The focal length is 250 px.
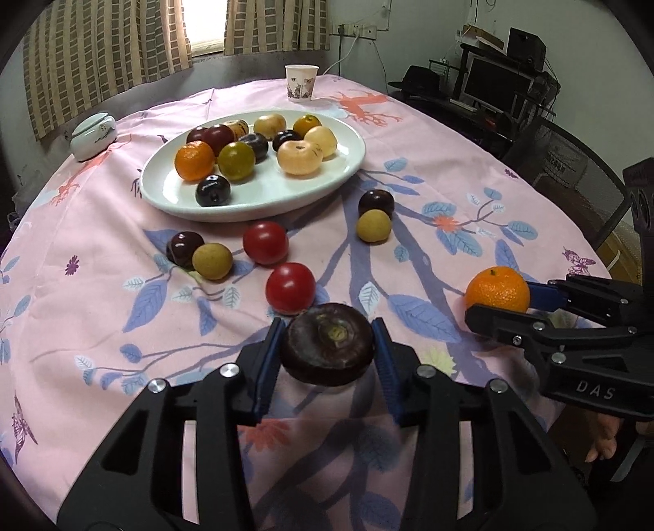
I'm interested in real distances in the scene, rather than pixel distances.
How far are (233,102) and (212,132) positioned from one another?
0.33 meters

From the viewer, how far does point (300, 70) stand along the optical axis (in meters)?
0.41

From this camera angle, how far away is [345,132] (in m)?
0.29

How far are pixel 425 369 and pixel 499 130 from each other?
1.07m

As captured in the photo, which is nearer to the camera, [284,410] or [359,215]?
[284,410]

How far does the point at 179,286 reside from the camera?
0.16 metres

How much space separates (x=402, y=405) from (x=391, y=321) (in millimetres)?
91

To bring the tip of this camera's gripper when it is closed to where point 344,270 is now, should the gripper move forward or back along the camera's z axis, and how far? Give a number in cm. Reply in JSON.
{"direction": "forward", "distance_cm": 5.0}

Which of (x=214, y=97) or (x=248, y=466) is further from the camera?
(x=214, y=97)

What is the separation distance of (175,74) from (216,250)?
1.19m

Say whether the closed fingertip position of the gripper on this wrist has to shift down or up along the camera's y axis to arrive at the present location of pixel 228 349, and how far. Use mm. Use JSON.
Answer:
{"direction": "down", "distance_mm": 19}

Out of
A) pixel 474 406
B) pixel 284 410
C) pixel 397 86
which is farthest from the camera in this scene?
pixel 397 86

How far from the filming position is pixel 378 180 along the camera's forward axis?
0.27 m

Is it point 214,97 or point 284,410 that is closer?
point 284,410

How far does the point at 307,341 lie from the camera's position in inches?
4.00

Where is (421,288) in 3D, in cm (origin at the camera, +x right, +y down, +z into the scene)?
(6.8, 2.1, 17.3)

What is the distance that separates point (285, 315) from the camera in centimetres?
15.1

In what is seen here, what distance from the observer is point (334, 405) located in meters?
0.12

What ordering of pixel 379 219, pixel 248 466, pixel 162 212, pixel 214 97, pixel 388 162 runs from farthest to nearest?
pixel 214 97
pixel 388 162
pixel 162 212
pixel 379 219
pixel 248 466

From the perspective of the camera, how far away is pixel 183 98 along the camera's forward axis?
853 mm

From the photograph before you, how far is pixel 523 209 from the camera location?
242 millimetres

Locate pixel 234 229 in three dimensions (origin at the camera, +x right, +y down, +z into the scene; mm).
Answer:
(-77, -25, 201)

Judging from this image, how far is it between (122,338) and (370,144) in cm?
35.4

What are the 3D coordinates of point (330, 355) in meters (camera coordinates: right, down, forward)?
(0.001, 0.040, 0.098)

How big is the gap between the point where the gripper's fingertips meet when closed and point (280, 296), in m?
0.03

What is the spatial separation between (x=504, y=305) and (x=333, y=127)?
28.9cm

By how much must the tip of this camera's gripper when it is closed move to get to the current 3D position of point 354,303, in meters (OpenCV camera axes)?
(0.018, -0.006, 0.032)
